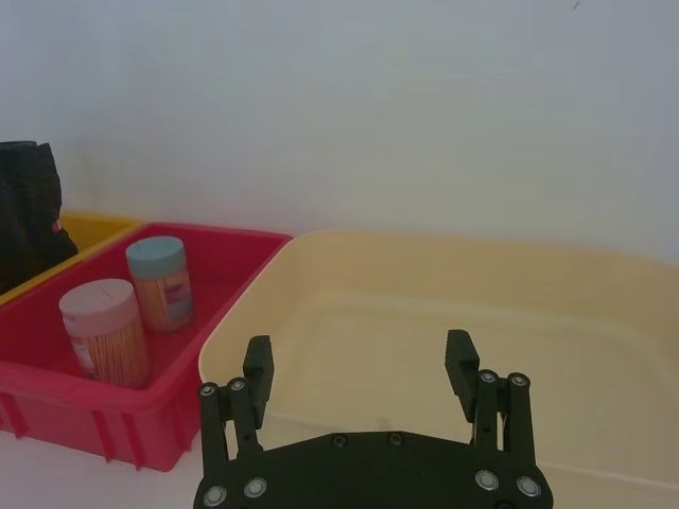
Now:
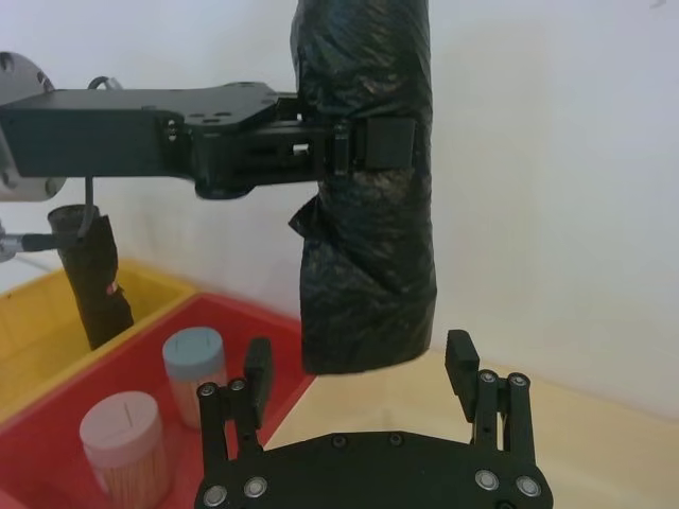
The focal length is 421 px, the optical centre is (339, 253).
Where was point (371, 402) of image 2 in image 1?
[325, 290]
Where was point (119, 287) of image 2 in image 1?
[63, 228]
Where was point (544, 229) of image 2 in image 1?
[447, 99]
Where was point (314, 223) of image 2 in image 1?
moved
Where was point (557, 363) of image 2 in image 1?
[473, 218]
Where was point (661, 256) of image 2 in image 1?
[533, 105]
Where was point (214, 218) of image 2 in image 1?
[157, 147]
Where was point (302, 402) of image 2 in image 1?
[266, 270]
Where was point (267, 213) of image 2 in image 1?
[209, 131]
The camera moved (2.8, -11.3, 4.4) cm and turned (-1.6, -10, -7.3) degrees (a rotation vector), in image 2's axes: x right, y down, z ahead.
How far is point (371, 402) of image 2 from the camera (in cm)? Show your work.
Match in image 1: (325, 290)
Lens distortion: small
With the camera's turn undone = (325, 290) rotated by (1.6, 10, 7.3) degrees = (395, 281)
Shift in y = 281 − 402 = -121 px
Pixels from centre = 281 − 253 = 28 px
Depth = (focal length × move down − pixels from centre × move ahead) ÷ shift = (421 × (-11.3) − 28 × 4.4) ÷ (-121) = (-4757.3 − 123.2) ÷ (-121) = -4880.5 ÷ (-121) = 40.3 cm
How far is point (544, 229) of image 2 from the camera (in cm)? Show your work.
Match in image 1: (447, 99)
Lens distortion: small
With the camera's turn undone = (447, 99) rotated by (1.6, 10, 7.3) degrees = (553, 96)
Shift in y = 96 − 229 = -133 px
Pixels from centre = 96 − 253 = -157 px
Depth = (focal length × move down − pixels from centre × move ahead) ÷ shift = (421 × (-11.3) − (-157) × 4.4) ÷ (-133) = (-4757.3 − (-690.8)) ÷ (-133) = -4066.5 ÷ (-133) = 30.6 cm
